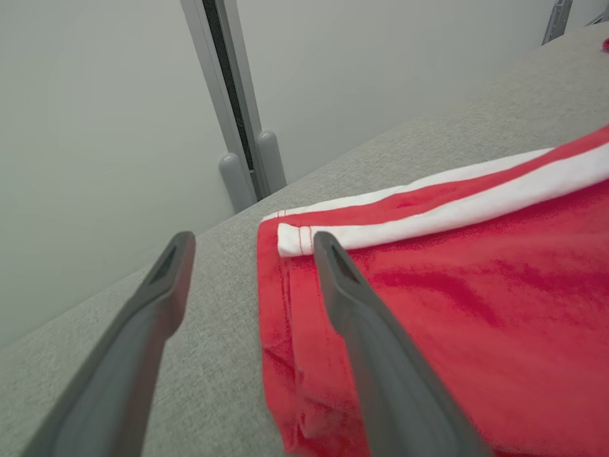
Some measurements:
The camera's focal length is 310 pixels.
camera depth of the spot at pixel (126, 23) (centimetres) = 37.1
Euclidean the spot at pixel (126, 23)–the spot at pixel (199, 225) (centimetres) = 33.4
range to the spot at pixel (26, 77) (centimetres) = 33.1
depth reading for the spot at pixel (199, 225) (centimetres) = 58.1
